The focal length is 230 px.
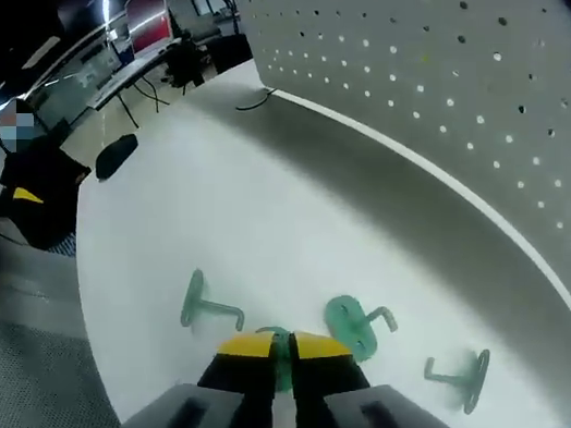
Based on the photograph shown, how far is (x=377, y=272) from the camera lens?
14.6cm

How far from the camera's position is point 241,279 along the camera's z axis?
6.43 inches

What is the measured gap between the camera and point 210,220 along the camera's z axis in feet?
0.66

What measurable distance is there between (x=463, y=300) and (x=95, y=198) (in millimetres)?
478

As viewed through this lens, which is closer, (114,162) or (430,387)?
(430,387)

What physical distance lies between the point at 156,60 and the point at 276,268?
1.781 feet

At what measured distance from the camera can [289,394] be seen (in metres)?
0.11

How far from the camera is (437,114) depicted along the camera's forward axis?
138 millimetres

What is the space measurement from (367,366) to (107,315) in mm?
238

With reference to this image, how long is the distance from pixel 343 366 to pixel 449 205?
0.16 m

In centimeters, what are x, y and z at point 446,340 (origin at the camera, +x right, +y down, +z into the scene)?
(10.7, 8.2, 10.7)

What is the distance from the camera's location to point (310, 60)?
206 mm

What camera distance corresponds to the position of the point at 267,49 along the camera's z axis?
0.24 meters

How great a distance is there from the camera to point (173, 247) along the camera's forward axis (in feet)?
0.63

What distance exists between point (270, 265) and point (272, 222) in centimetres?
3.7

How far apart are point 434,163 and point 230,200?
0.623 feet

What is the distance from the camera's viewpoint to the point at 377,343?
0.12 m

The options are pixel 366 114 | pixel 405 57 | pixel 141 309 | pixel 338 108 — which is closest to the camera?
pixel 405 57

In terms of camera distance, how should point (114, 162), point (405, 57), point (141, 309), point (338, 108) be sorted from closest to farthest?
point (405, 57) < point (141, 309) < point (338, 108) < point (114, 162)

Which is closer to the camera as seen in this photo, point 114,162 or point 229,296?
point 229,296

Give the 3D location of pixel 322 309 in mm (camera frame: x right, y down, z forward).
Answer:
(24, 62, 140)

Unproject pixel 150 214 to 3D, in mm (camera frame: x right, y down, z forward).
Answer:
(-149, -1, 225)

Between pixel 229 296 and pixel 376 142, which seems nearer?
pixel 229 296
